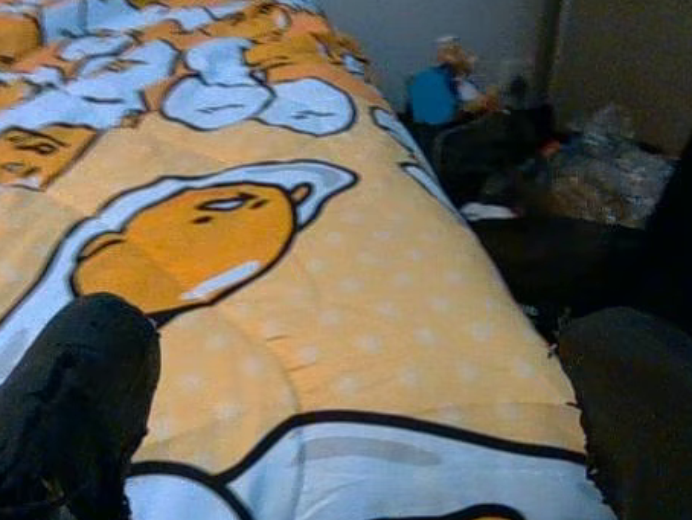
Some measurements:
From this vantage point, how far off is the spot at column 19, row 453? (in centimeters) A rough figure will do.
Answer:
6 centimeters
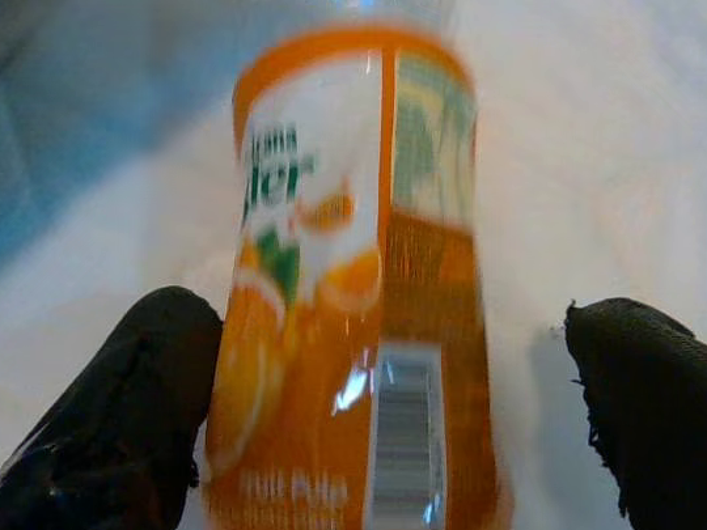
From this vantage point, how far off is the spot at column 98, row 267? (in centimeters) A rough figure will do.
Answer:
12 centimeters
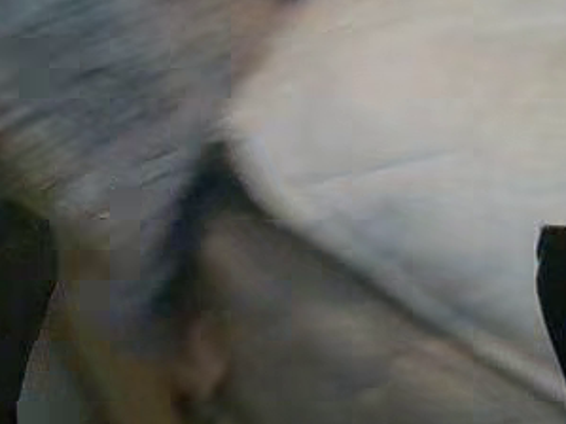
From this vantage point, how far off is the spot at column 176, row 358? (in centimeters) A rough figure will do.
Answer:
49 centimeters
